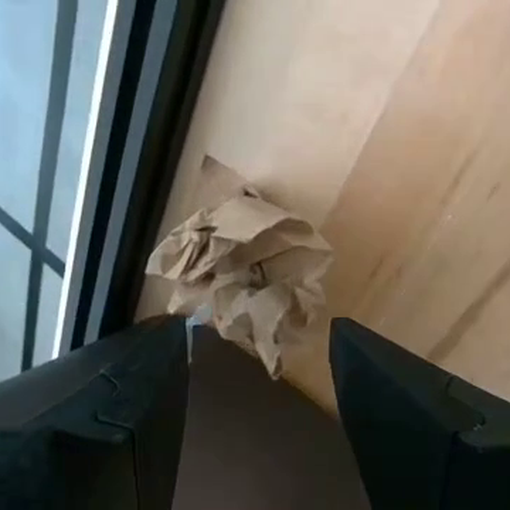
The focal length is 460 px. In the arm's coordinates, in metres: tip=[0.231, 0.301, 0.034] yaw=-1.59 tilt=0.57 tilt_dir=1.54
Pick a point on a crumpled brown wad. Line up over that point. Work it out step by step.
Crumpled brown wad: at (245, 276)
Where the gripper would land: (291, 320)
Offset right in the image ≈ -0.014 m
Offset up in the image ≈ 0.010 m
Image right, in the arm's axes = (cos(yaw), sin(yaw)) = (cos(-1.59), sin(-1.59)) = (-0.019, -1.000)
Image up, in the arm's axes = (-sin(yaw), cos(yaw)) = (1.000, -0.019)
Move = offset right × image right + offset up × image up = -0.014 × (-0.019, -1.000) + 0.010 × (1.000, -0.019) = (0.010, 0.014) m
New position = tip + move = (0.231, 0.301) + (0.010, 0.014) = (0.241, 0.315) m
Distance to move = √(0.010² + 0.014²) = 0.017 m
Lined up already (within 0.02 m)? 0.017 < 0.02, so yes
